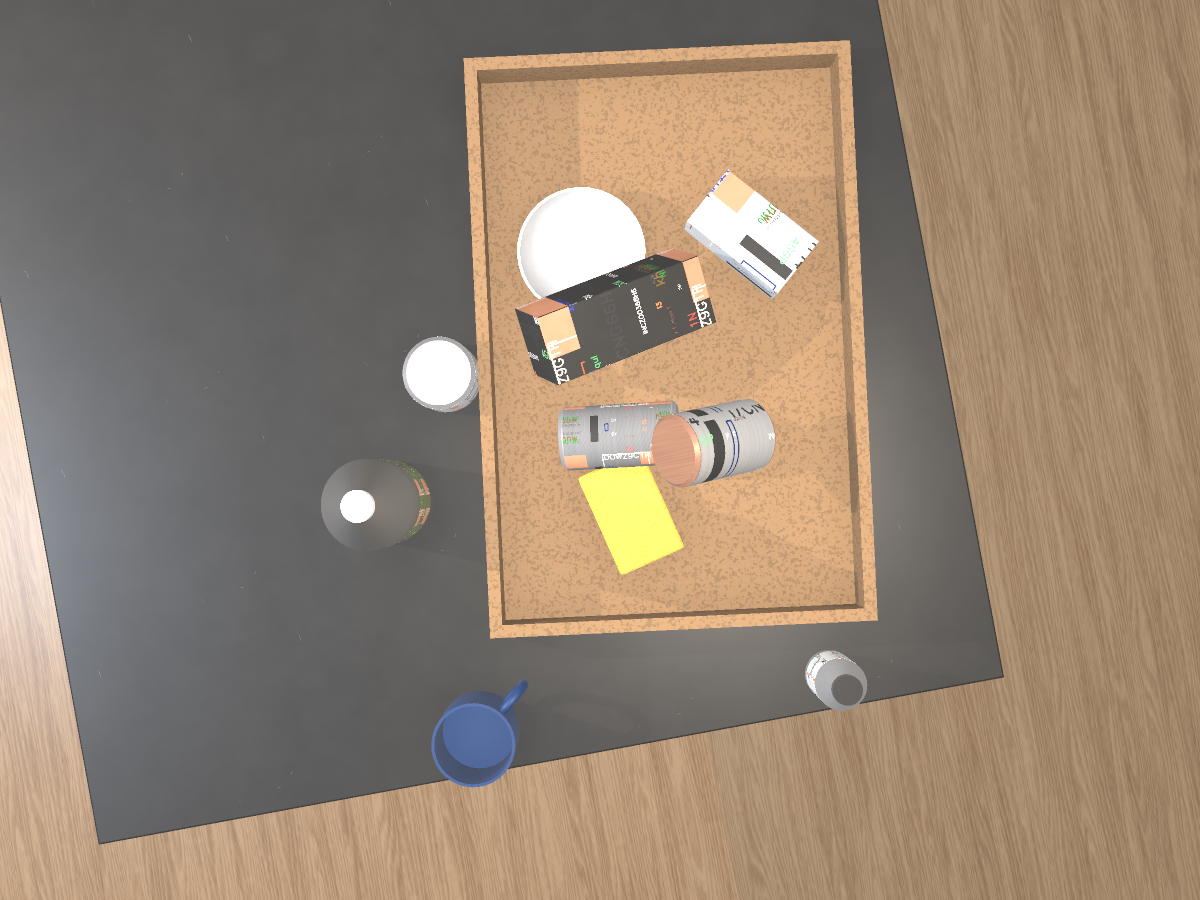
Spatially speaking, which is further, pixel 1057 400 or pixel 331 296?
pixel 1057 400

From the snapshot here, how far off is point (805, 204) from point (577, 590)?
0.479 metres

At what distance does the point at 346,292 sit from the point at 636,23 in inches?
16.69

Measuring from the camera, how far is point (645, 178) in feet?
6.940

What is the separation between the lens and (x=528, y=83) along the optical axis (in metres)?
2.116

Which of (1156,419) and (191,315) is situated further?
(1156,419)

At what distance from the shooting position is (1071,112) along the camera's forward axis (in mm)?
2959

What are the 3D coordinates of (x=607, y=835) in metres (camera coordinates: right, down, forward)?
(0.011, 0.575, 2.948)

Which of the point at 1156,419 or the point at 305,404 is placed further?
the point at 1156,419

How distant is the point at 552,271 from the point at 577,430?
0.627 feet

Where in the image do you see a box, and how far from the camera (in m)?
[750, 234], 2.043 m

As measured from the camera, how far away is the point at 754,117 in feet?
6.943

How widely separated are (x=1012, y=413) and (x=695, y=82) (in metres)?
1.040

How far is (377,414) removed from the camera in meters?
2.116

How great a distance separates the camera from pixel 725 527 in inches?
83.14

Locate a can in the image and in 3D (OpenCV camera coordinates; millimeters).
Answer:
(713,442), at (112, -7, 1954)

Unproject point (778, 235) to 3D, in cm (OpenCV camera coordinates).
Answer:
(18.4, -22.2, 204.3)

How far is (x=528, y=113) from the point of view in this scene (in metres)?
2.116

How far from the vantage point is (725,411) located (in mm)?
1986
